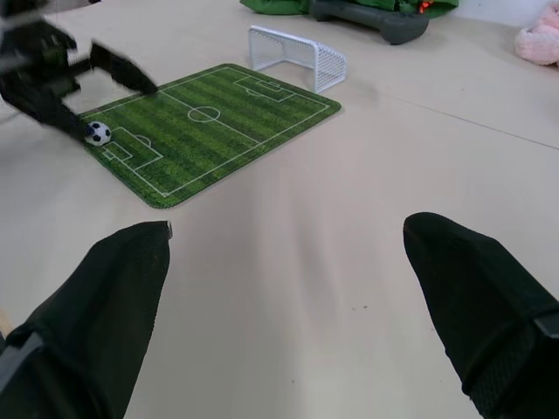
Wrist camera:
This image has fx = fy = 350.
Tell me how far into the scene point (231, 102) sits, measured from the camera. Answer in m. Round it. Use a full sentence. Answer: The range from the camera to point (231, 102) is 0.39 m.
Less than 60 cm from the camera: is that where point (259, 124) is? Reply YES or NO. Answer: YES
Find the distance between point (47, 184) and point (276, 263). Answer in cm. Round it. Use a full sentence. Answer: Point (47, 184) and point (276, 263) are 21 cm apart.
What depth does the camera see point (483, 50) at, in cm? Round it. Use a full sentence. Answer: The distance from the camera to point (483, 50) is 53 cm.
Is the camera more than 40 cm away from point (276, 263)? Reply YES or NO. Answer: NO
